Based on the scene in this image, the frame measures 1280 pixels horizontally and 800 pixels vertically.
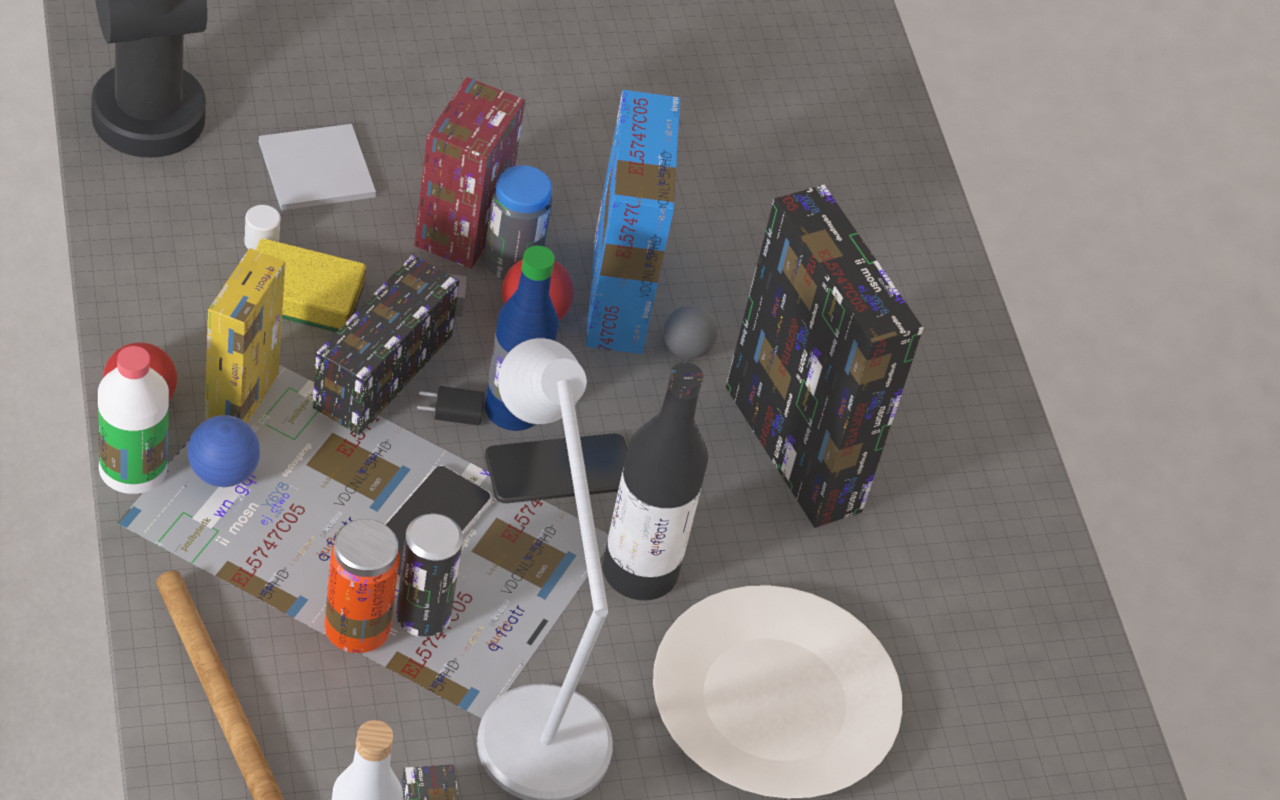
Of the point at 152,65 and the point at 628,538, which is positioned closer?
the point at 628,538

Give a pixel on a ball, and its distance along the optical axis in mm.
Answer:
(223,451), 2714 mm

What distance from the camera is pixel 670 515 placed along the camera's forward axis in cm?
264.5

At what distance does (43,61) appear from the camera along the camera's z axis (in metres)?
4.228

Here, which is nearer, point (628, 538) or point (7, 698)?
point (628, 538)

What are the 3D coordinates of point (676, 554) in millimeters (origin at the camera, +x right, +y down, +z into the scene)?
(35, 149, 2708)

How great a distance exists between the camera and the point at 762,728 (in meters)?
2.670

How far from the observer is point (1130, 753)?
2716 millimetres

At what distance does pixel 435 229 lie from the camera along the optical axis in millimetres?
2970

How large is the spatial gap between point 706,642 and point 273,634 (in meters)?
0.415

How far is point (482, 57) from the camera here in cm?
320.0

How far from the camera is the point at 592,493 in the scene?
9.255 feet

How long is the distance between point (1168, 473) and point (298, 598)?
5.631 ft

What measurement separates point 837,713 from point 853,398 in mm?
302

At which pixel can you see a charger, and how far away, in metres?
[456,405], 2.845 metres

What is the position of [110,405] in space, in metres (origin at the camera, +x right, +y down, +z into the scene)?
(-0.500, 0.005, 2.656)

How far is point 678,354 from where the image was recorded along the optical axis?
293.3 centimetres

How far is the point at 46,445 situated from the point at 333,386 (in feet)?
3.602

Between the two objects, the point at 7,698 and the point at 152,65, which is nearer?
the point at 152,65
